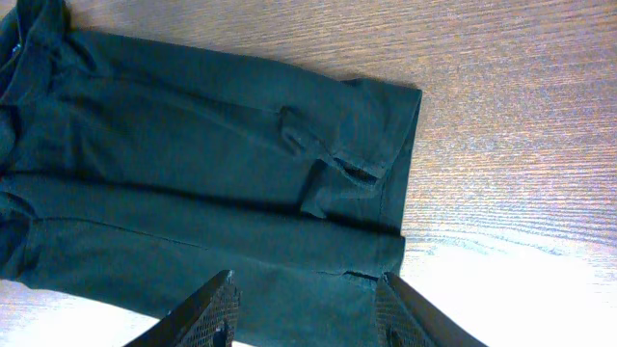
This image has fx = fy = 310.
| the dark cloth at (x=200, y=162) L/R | left |
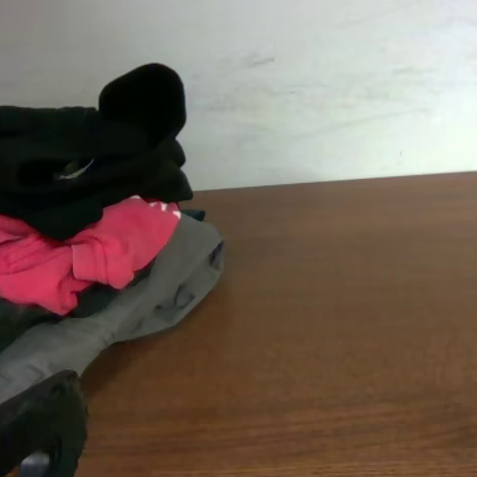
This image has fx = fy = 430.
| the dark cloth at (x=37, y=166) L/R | left |
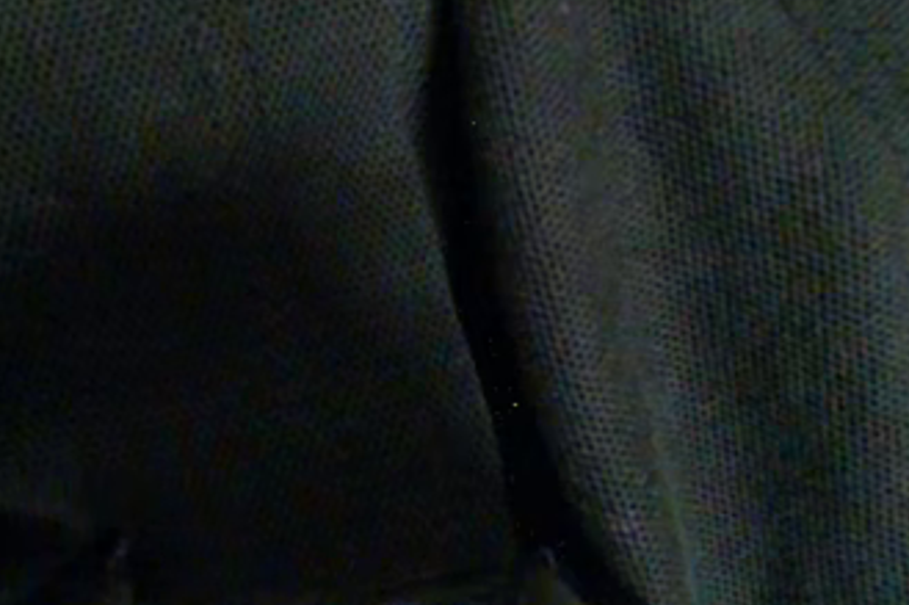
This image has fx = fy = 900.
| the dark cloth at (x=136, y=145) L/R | left |
